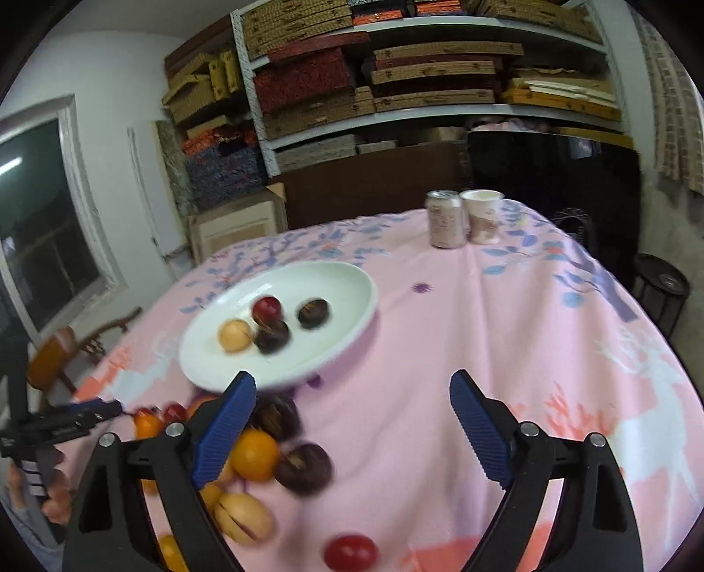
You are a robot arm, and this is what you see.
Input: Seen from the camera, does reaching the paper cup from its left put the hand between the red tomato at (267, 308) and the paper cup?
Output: yes
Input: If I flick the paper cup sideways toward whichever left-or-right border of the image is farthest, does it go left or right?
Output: left
